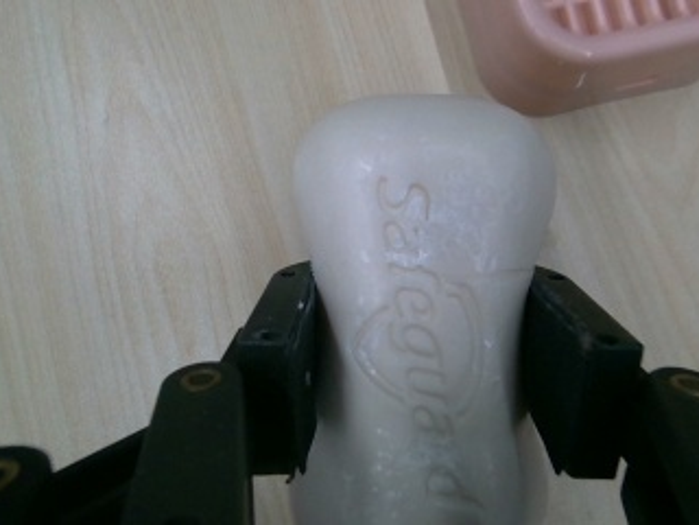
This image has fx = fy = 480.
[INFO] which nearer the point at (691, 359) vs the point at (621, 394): The point at (621, 394)
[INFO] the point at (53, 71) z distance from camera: 15 cm
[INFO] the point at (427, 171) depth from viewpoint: 7 cm
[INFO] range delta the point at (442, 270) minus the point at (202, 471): 2 cm
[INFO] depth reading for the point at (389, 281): 7 cm
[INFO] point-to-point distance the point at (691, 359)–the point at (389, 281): 13 cm
